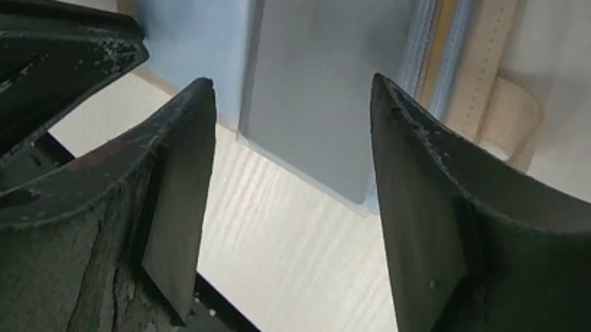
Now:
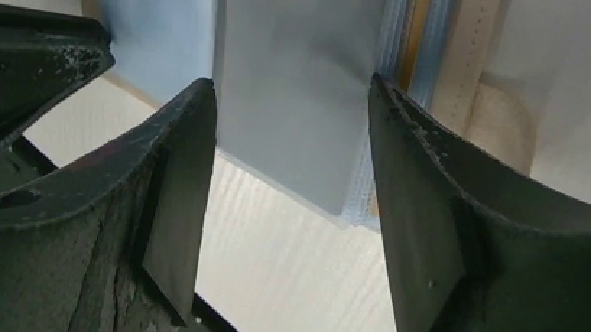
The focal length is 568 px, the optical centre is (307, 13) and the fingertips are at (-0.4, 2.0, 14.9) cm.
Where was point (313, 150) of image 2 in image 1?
[339, 140]
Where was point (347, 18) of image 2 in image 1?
[379, 16]
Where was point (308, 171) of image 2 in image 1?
[332, 160]
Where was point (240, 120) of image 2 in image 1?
[270, 112]
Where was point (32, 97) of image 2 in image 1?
[72, 86]
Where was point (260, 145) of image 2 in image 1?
[288, 136]
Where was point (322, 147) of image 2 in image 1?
[348, 138]
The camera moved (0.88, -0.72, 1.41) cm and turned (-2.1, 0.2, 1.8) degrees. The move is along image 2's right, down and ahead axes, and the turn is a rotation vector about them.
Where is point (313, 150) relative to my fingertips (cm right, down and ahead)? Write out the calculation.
Same point in image 1: (339, 140)
Lens distortion: small
Corrected for the turn = (339, 140) rotated by (2.1, -0.2, -1.8) degrees = (340, 117)
Shift in y = 117 - 150 = -33 px
Pixels from centre = 117 - 13 = 104 px
Depth = (focal length × move down - pixels from centre × move ahead) / shift = (568 × (-0.72) - 104 × 1.41) / (-33) = (-408.96 - 146.64) / (-33) = -555.6 / (-33) = 16.8 cm
Right of the camera = (x - centre x) × depth / focal length = (313 - 307) × 16.8 / 568 = 0.2 cm
Down from the camera = (y - centre y) × depth / focal length = (150 - 13) × 16.8 / 568 = 4.1 cm
Offset = (right, down, depth) - fingertips = (0.2, 4.1, 16.8) - (-0.4, 2.0, 14.9) = (0.6, 2.1, 1.9) cm
Between the fingers? no
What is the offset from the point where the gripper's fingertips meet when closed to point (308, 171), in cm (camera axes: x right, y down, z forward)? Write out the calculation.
Same point in image 1: (332, 160)
Lens distortion: small
Corrected for the turn = (332, 160) rotated by (2.1, -0.2, -1.8) degrees = (334, 137)
Shift in y = 137 - 171 = -34 px
Pixels from centre = 137 - 13 = 124 px
Depth = (focal length × move down - pixels from centre × move ahead) / shift = (568 × (-0.72) - 124 × 1.41) / (-34) = (-408.96 - 174.84) / (-34) = -583.8 / (-34) = 17.2 cm
Right of the camera = (x - centre x) × depth / focal length = (308 - 307) × 17.2 / 568 = 0.0 cm
Down from the camera = (y - centre y) × depth / focal length = (171 - 13) × 17.2 / 568 = 4.8 cm
Offset = (right, down, depth) - fingertips = (0.0, 4.8, 17.2) - (-0.4, 2.0, 14.9) = (0.4, 2.8, 2.3) cm
Between the fingers? no
